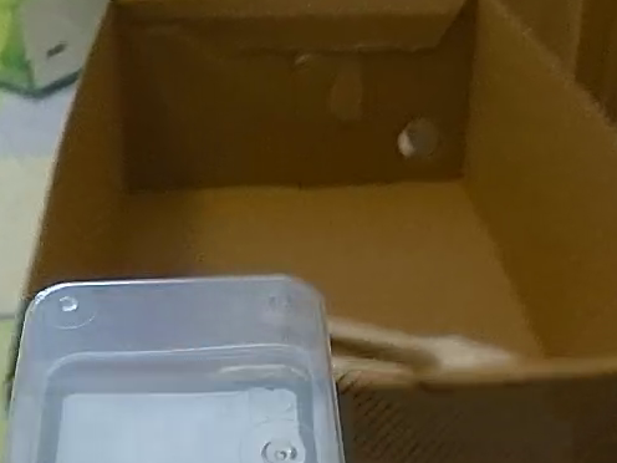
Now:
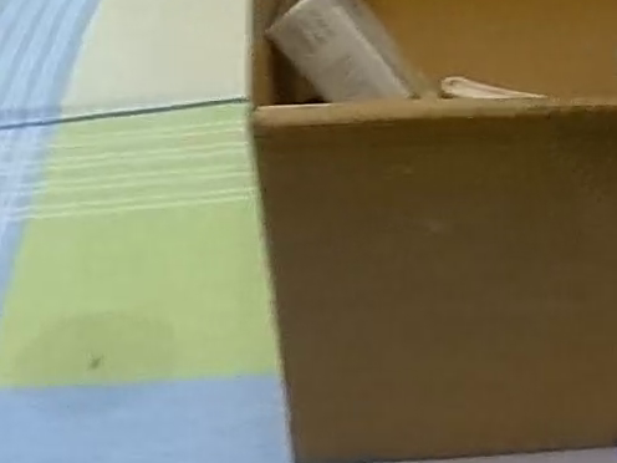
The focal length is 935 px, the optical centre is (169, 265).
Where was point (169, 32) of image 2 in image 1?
[8, 239]
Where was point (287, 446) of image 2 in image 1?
out of view
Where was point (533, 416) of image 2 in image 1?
out of view
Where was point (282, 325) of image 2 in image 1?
out of view
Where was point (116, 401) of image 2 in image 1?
out of view
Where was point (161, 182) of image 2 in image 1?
out of view
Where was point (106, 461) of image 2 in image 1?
out of view
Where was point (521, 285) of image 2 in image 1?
out of view
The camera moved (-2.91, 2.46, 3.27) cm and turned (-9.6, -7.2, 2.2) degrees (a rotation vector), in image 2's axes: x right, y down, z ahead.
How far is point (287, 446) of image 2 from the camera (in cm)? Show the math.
Match in image 1: out of view, so can't triangulate
Estimated depth ~ 29.8 cm
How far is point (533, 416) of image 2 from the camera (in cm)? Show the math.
Match in image 1: out of view, so can't triangulate
Estimated depth ~ 26.2 cm
